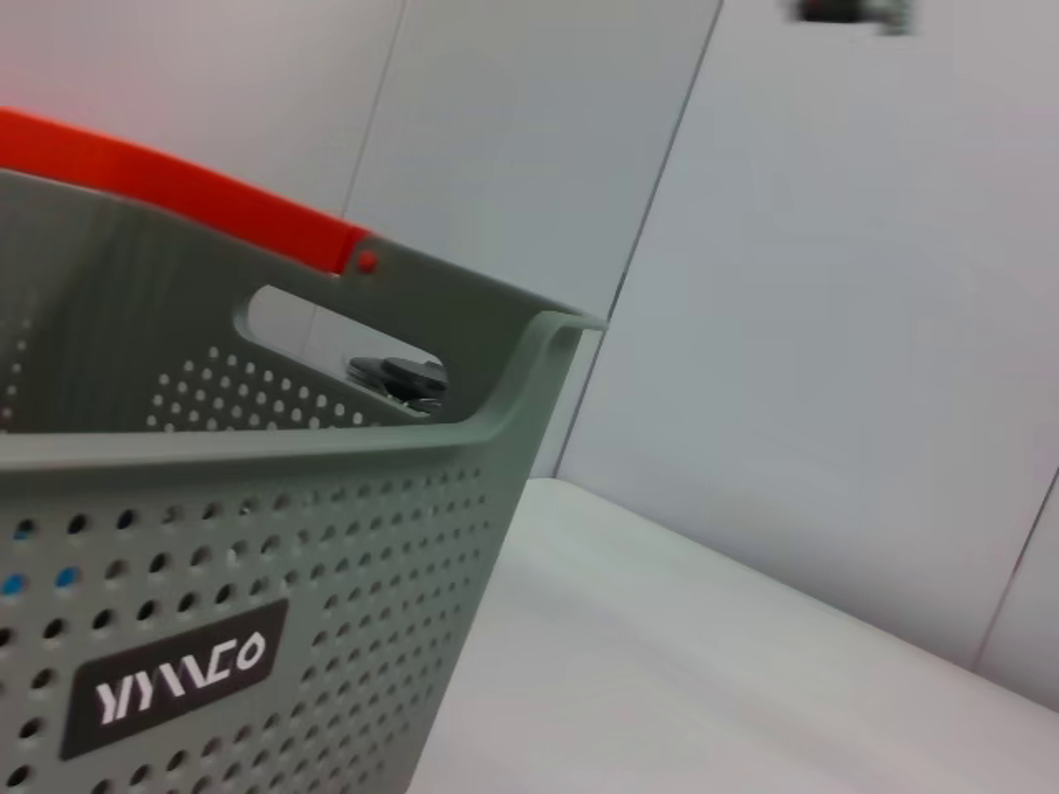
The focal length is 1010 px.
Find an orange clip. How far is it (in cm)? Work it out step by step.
Pixel: (184, 189)
Endpoints: (172, 211), (188, 160)
Size in pixels = sqrt((188 - 172)^2 + (211 - 160)^2) = 53 px
True size ≈ 2.3 cm
Depth = focal length * true size / size in pixels = 1010 * 2.3 / 53 = 43.8 cm
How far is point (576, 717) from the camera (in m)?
0.496
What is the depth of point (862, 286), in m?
0.845
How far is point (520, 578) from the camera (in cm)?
66.1
